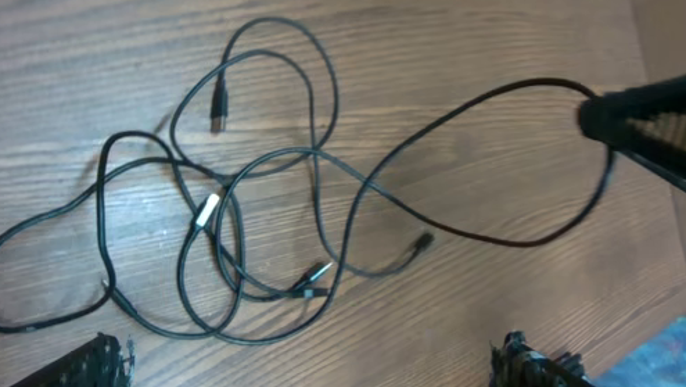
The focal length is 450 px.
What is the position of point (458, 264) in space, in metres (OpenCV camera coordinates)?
(0.137, 0.085, 0.547)

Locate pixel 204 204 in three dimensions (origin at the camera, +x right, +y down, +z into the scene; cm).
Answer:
(-12.0, 1.0, 38.4)

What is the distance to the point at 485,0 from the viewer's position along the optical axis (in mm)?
635

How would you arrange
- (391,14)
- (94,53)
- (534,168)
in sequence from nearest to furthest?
1. (94,53)
2. (391,14)
3. (534,168)

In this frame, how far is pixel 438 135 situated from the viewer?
1.819 feet

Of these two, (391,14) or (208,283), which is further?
(391,14)

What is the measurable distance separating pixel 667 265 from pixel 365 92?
0.685 meters

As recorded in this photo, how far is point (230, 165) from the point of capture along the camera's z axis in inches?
15.96

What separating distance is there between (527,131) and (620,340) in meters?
0.369

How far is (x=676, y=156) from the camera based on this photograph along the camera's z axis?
9.74 inches

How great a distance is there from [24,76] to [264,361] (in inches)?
11.90

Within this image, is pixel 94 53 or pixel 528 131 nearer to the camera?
pixel 94 53

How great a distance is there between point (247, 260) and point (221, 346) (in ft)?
0.253

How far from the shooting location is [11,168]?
0.312m

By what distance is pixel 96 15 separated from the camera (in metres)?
0.357

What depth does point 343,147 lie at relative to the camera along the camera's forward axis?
475 mm

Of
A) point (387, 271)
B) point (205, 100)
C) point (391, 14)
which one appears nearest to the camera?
point (205, 100)

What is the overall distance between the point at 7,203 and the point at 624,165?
0.862 metres

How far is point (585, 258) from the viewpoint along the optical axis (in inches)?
27.27

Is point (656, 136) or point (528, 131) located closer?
point (656, 136)

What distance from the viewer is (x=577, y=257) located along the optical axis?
2.238ft

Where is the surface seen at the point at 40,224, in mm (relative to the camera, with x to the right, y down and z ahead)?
(-224, 23, 318)

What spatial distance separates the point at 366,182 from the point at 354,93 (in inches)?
3.82
